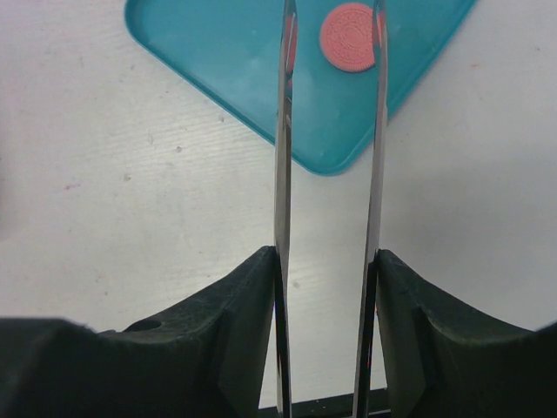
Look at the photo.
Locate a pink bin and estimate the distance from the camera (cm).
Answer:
I can't see the pink bin here.
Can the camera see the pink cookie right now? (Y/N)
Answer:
Y
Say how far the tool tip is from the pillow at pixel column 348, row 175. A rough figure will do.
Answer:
I don't see a pillow.
